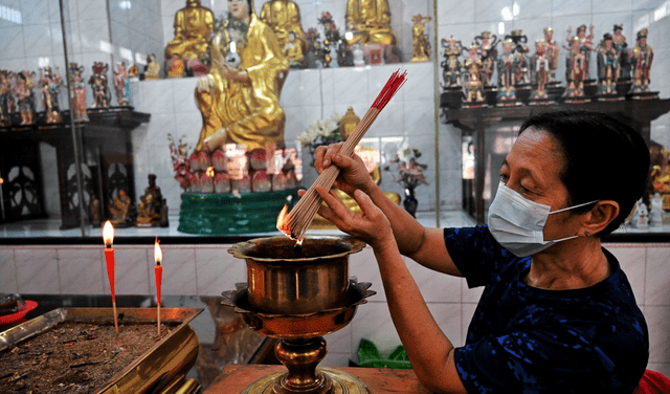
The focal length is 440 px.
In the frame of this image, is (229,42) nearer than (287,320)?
No

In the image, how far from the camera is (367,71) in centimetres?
310

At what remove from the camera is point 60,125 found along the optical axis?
10.8ft

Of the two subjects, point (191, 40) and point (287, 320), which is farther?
point (191, 40)

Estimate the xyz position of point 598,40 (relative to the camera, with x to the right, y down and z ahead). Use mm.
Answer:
(1593, -947, 2672)

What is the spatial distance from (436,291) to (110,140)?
8.68 feet

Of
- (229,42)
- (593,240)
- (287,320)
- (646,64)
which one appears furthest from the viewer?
(229,42)

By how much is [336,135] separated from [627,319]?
243cm

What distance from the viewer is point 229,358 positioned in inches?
45.9

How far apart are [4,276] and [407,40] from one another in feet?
10.6

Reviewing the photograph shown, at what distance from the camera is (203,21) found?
3.37 metres

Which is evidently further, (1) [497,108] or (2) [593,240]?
(1) [497,108]

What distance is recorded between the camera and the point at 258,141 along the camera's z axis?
3.19 metres

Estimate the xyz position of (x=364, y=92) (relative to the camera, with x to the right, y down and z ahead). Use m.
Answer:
(0.21, -0.73, 3.11)

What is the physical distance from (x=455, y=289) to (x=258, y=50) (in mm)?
2134

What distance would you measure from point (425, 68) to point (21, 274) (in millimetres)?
3091

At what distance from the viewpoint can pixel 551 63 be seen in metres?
2.73

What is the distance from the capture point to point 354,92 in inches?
123

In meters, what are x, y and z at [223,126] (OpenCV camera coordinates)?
(-0.81, -0.52, 3.22)

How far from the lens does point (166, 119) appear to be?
3383 millimetres

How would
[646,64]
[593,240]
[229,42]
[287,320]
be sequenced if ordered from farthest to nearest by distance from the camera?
1. [229,42]
2. [646,64]
3. [593,240]
4. [287,320]

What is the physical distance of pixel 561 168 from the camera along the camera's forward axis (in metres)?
0.92

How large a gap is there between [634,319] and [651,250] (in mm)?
1936
